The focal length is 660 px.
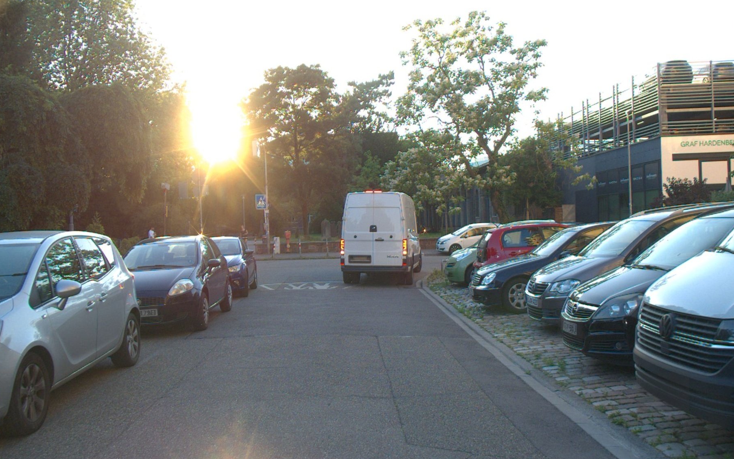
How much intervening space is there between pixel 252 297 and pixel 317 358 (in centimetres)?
800

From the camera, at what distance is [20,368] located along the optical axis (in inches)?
196

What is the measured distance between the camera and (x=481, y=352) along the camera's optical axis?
8.78 metres

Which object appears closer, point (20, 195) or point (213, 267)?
point (213, 267)

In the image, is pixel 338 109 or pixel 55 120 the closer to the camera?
pixel 55 120

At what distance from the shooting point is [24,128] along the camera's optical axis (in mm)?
16304

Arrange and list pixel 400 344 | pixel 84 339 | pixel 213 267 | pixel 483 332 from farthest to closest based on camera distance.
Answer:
pixel 213 267 → pixel 483 332 → pixel 400 344 → pixel 84 339

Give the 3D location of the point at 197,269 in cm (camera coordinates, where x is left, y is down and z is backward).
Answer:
(279, 63, -1081)

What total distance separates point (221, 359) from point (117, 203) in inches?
1441

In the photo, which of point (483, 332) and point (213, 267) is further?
point (213, 267)

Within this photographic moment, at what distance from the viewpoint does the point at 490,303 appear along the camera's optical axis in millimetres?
11994

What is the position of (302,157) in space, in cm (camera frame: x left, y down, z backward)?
(650, -686, -6601)

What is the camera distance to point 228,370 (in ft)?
24.4

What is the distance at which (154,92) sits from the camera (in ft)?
147

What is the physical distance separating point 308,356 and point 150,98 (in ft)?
113

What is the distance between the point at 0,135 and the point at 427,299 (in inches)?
441

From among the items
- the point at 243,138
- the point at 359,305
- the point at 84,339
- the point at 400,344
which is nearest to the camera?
the point at 84,339

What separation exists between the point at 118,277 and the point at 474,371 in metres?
4.21

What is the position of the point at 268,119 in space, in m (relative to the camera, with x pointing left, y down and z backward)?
(8.07, -8.56, -53.70)

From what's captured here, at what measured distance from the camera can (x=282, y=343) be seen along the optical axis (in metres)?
9.16

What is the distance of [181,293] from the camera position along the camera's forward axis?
1023 cm

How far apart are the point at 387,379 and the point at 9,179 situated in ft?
41.9

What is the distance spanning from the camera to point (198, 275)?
417 inches
